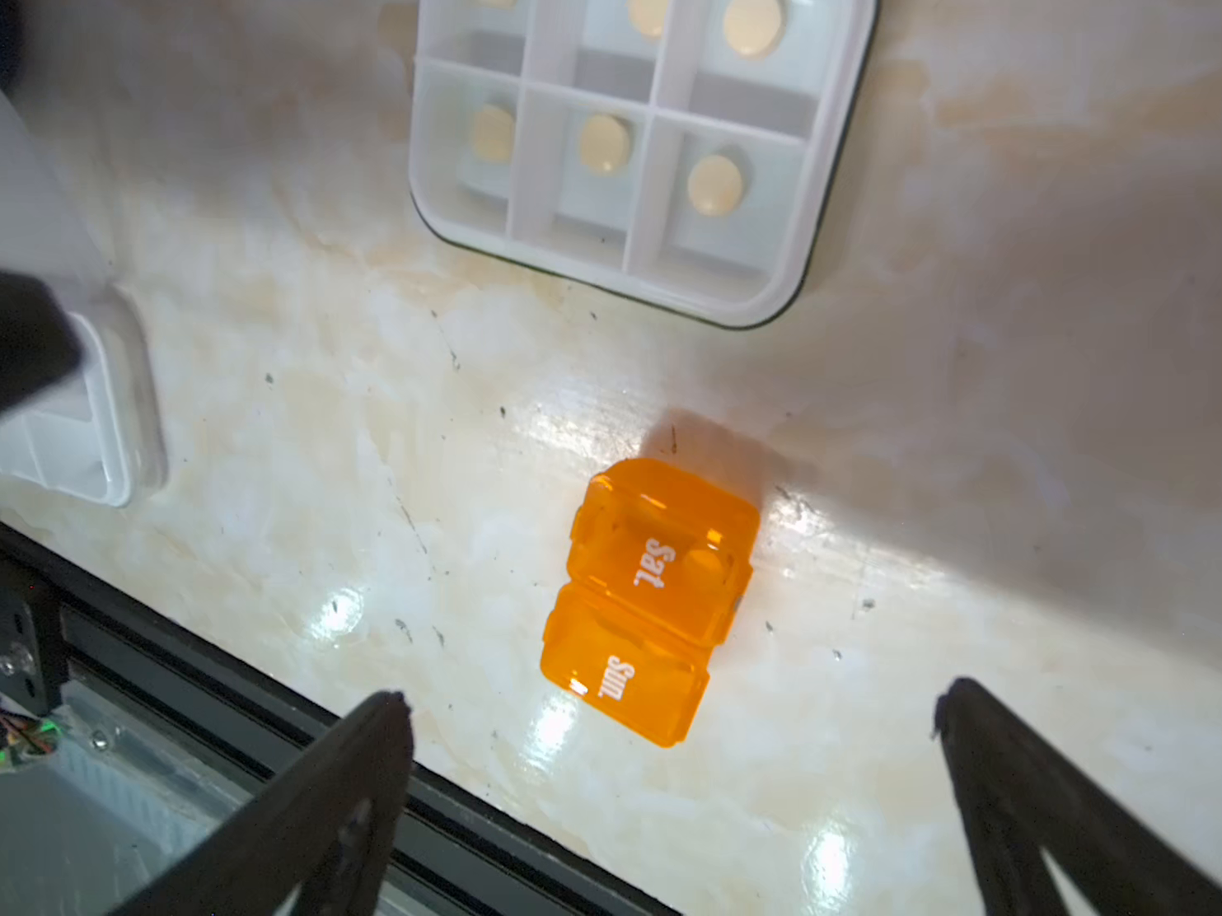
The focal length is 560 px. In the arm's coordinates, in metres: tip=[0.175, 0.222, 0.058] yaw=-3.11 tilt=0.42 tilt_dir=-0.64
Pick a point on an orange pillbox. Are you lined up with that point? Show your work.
Orange pillbox: pixel (647, 603)
Going straight down, the gripper lands at: (729, 622)
Gap right in the picture ≈ -0.019 m
Gap up in the picture ≈ 0.003 m
Picture right, in the arm's axes = (cos(yaw), sin(yaw)) = (cos(-3.11), sin(-3.11)) = (-1.000, -0.032)
Picture up, in the arm's axes = (-sin(yaw), cos(yaw)) = (0.032, -1.000)
Move = gap right · picture right + gap up · picture up = -0.019 · (-1.000, -0.032) + 0.003 · (0.032, -1.000) = (0.019, -0.002) m
Goal = tip + move = (0.175, 0.222) + (0.019, -0.002) = (0.194, 0.220) m
Length of the move = √(0.019² + (-0.002)²) = 0.019 m
Lined up (within 0.02 m)? 0.019 < 0.02, so yes
